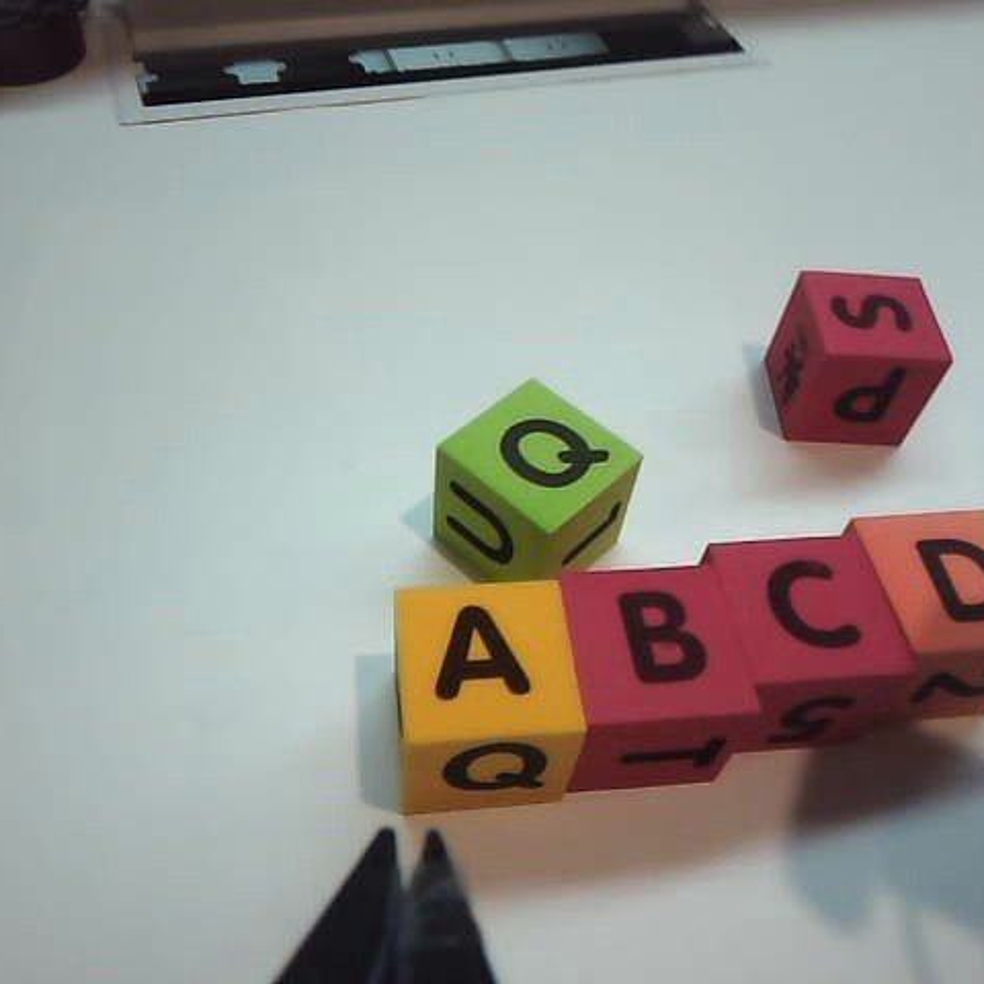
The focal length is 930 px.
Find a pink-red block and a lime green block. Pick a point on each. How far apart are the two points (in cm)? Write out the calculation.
Pink-red block: at (859, 357), depth ~ 35.8 cm
Lime green block: at (531, 480), depth ~ 30.6 cm
Offset in the image plane ~ 13.6 cm
Depth offset = 35.8 - 30.6 = 5.2 cm
Total distance = sqrt(offset in the image plane**2 + depth offset**2) = sqrt(13.6**2 + 5.2**2) = 14.6 cm
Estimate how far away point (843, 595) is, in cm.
28.7
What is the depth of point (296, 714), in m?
0.302
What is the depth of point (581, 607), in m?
0.277
